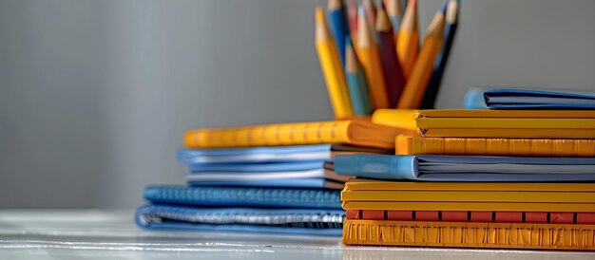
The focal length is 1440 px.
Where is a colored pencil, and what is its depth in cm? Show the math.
Pixel: (332, 68)
Endpoints: (316, 8), (344, 118)
Apparent size = sqrt((344 - 316)**2 + (118 - 8)**2) = 114 px
True size ~ 10.0 cm
Depth = focal length * true size / apparent size = 1440 * 10.0 / 114 = 126.3 cm
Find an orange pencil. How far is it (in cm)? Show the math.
Pixel: (371, 62)
Endpoints: (359, 7), (381, 107)
Apparent size = sqrt((381 - 359)**2 + (107 - 7)**2) = 102 px
True size ~ 8.9 cm
Depth = focal length * true size / apparent size = 1440 * 8.9 / 102 = 125.6 cm
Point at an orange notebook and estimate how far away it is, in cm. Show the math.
Pixel: (297, 135)
Endpoints: (183, 137), (417, 133)
Apparent size = sqrt((417 - 183)**2 + (137 - 133)**2) = 234 px
True size ~ 18.3 cm
Depth = focal length * true size / apparent size = 1440 * 18.3 / 234 = 112.6 cm
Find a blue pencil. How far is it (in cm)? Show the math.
Pixel: (356, 82)
Endpoints: (347, 36), (364, 115)
Apparent size = sqrt((364 - 347)**2 + (115 - 36)**2) = 81 px
True size ~ 6.9 cm
Depth = focal length * true size / apparent size = 1440 * 6.9 / 81 = 122.7 cm
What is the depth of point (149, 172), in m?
1.56
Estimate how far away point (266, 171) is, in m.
1.16
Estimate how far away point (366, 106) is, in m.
1.25
